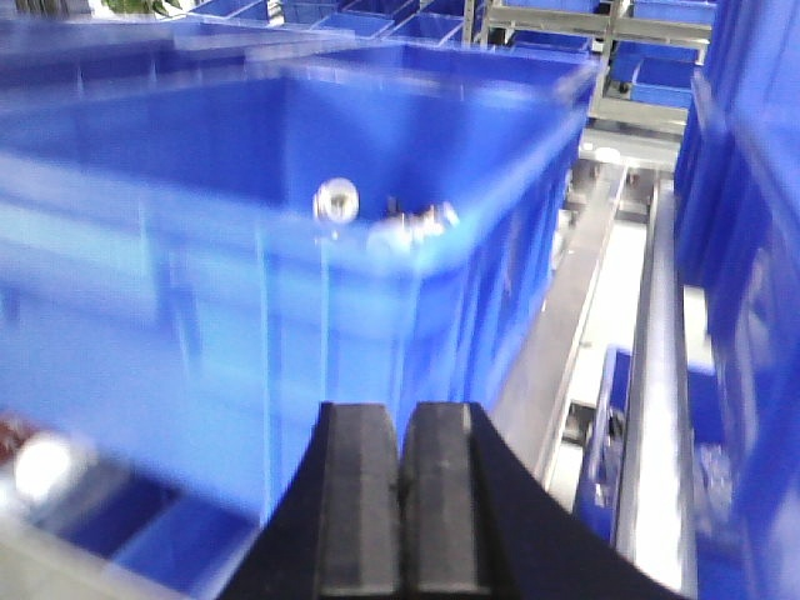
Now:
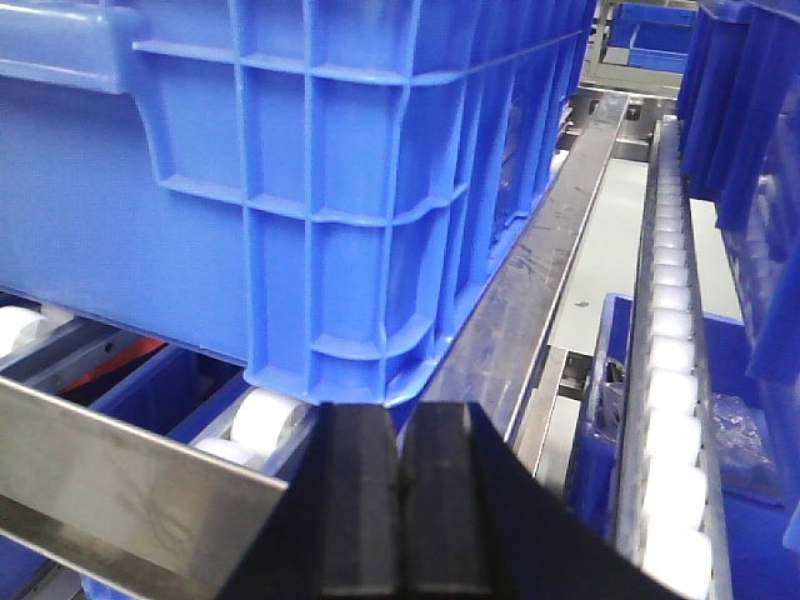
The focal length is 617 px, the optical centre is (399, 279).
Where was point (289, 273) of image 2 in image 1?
hidden
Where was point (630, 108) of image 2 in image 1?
[629, 177]
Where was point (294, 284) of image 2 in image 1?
hidden
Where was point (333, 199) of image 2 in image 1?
hidden
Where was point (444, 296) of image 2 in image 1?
hidden
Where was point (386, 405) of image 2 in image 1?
hidden
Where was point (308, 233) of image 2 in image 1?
hidden
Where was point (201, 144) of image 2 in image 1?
[229, 347]
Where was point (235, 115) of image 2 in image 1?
[259, 331]
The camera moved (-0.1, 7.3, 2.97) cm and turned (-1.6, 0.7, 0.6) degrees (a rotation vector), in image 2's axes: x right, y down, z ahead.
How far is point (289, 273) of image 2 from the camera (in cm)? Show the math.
Same point in image 1: hidden, so can't triangulate
Depth by eye: about 24.3 cm
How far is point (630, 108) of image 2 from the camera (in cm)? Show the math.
Same point in image 1: (629, 177)
Lens distortion: small
Corrected for the turn = (629, 177) rotated by (1.6, -0.7, -0.6) degrees = (620, 157)
Disparity in y = 157 - 108 = 49 px
Pixels from centre = 157 - 279 = -122 px
Depth = (focal length * move down - pixels from centre * move ahead) / disparity = (617 * 7.3 - (-122) * 2.97) / 49 = (4504.1 - (-362.34)) / 49 = 4866.44 / 49 = 99.3 cm
